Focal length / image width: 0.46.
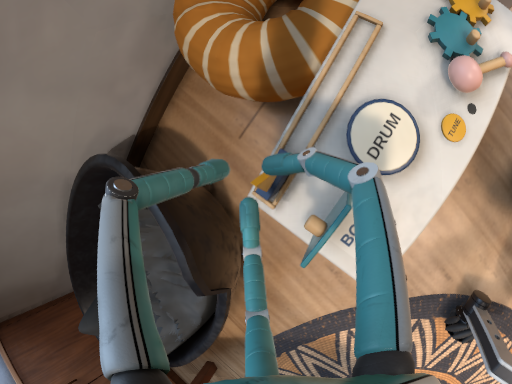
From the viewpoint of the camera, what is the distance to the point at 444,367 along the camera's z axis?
0.404m

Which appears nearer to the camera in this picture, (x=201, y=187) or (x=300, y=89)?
(x=300, y=89)

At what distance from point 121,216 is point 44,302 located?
141.0 cm

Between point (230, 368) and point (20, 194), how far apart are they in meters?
0.981

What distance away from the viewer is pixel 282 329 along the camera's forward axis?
63.7 centimetres

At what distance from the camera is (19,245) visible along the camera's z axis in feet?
1.675

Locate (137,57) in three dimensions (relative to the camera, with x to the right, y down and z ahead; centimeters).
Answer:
(-30.5, -34.6, 48.9)

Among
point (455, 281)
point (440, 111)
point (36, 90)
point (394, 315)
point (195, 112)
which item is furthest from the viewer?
point (195, 112)

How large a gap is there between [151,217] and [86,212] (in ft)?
1.127

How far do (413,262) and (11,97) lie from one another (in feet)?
3.179

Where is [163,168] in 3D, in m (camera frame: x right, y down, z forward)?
(-0.307, -0.078, 0.742)

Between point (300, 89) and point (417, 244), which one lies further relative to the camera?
point (417, 244)

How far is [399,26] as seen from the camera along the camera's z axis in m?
0.193

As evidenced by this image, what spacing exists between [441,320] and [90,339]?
147.0 cm

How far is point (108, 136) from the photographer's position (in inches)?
23.75

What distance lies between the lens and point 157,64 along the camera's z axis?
1.821 ft

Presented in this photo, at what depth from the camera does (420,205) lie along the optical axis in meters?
0.222

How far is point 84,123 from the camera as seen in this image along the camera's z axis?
1.644ft

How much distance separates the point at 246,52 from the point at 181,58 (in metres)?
0.340

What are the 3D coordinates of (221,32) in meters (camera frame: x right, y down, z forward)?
(-0.060, -0.279, 0.346)

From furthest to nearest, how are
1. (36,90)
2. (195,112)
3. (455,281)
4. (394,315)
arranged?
(195,112) → (455,281) → (36,90) → (394,315)

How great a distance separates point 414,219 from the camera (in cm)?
22.7

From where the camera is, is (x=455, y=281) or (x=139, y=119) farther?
(x=139, y=119)
